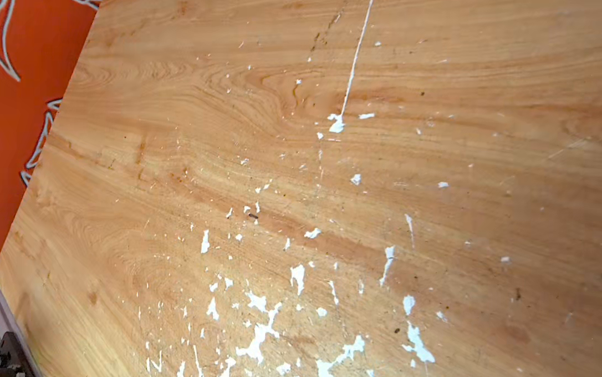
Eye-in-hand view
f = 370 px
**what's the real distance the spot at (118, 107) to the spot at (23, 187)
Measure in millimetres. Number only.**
323

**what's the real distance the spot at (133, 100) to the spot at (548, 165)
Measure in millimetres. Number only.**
423

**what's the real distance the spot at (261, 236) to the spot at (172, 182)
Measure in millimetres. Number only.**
133

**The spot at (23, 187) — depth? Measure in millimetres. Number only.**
605

